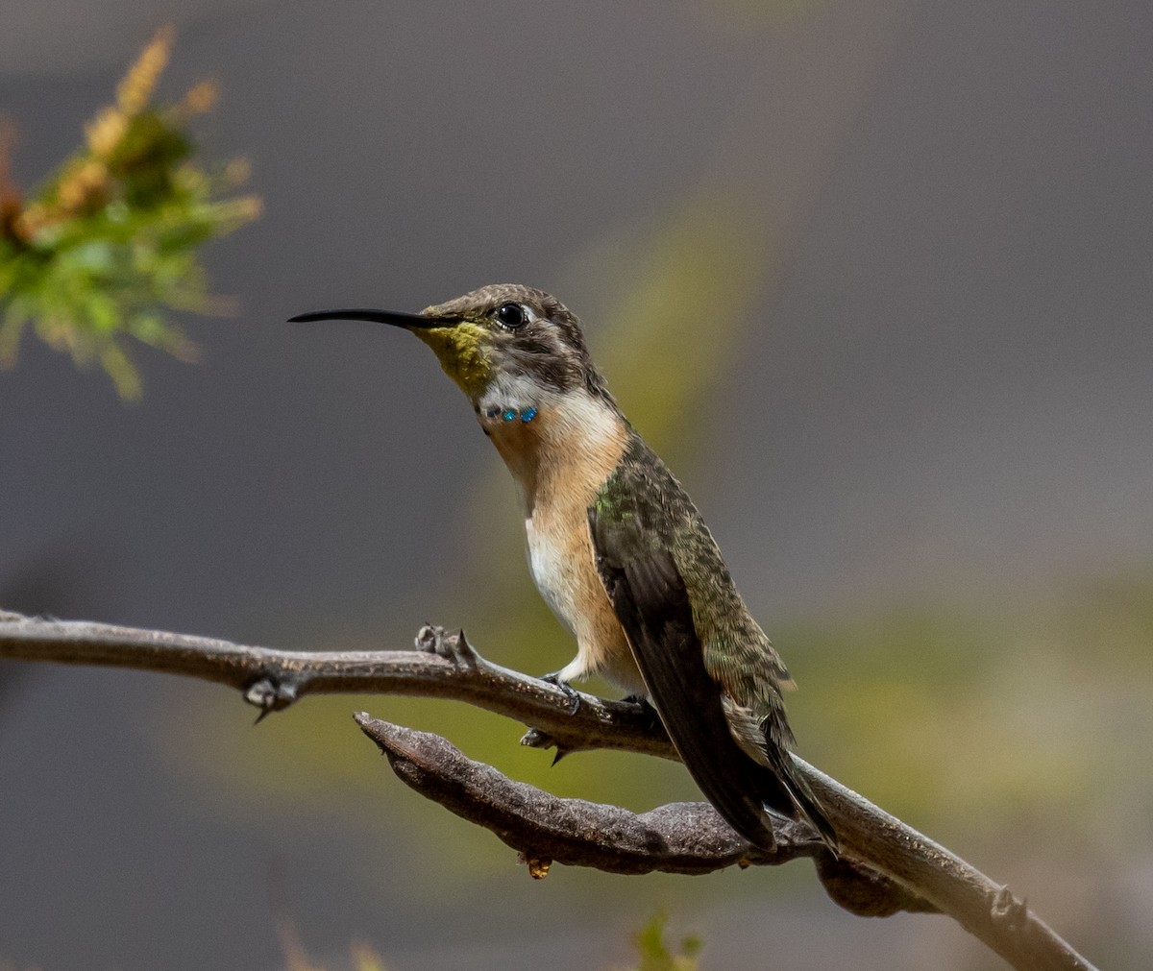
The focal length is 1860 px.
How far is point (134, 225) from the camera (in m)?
0.195
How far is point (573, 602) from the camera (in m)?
0.215
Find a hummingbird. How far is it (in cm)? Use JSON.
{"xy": [619, 551], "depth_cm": 21.0}
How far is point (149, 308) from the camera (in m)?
0.208
